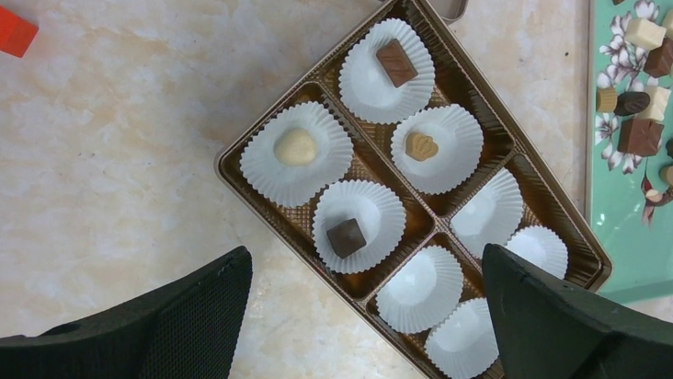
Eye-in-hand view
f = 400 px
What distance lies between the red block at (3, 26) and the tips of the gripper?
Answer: I estimate 11.4 inches.
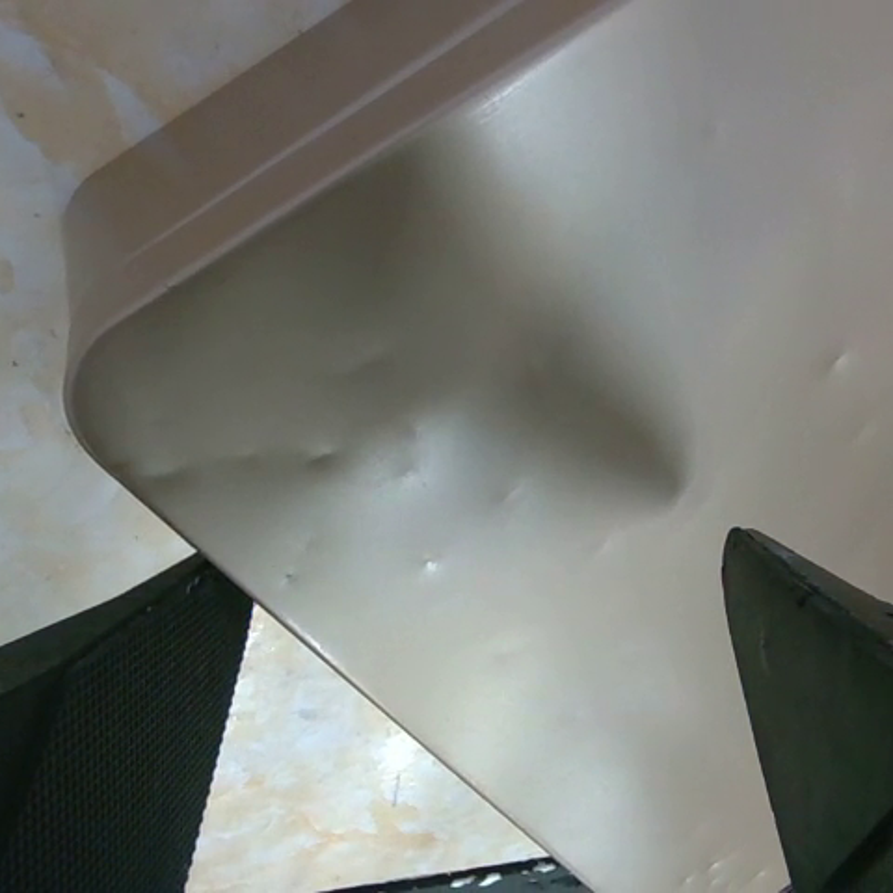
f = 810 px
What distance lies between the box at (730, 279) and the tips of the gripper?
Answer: I estimate 2.5 inches.
